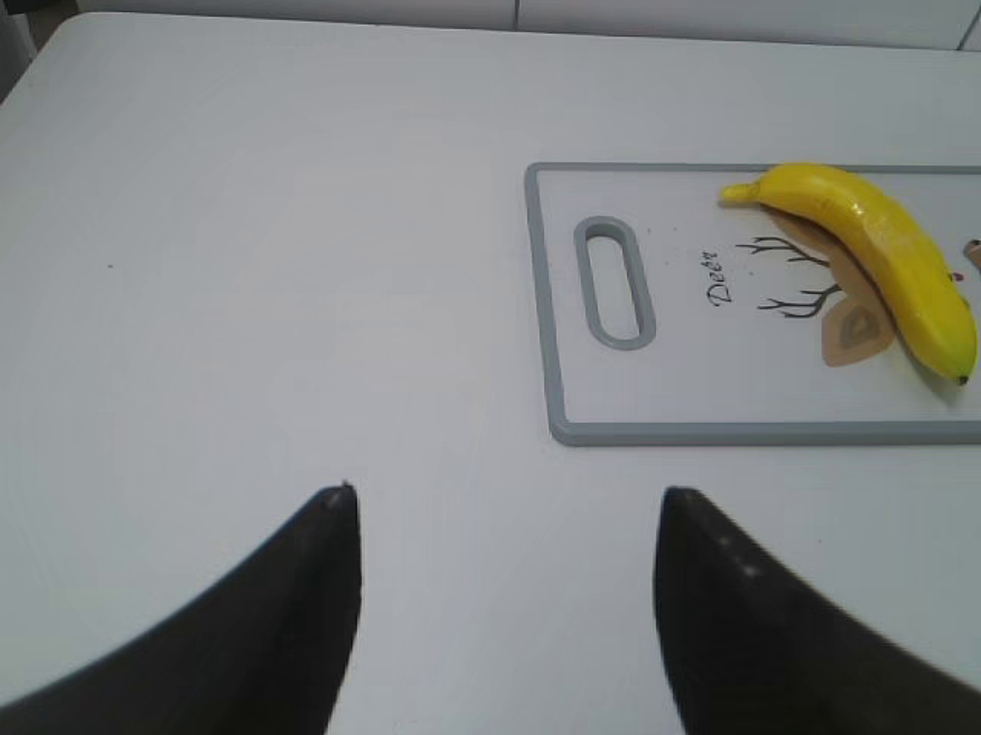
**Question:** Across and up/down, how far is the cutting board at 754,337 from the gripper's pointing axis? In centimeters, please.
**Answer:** Right by 15 cm and down by 8 cm.

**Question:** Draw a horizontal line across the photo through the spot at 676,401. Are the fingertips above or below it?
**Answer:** Below.

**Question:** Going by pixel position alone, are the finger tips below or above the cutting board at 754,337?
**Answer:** Below.

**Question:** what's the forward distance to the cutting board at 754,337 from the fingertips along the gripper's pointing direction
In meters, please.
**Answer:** 0.31 m.

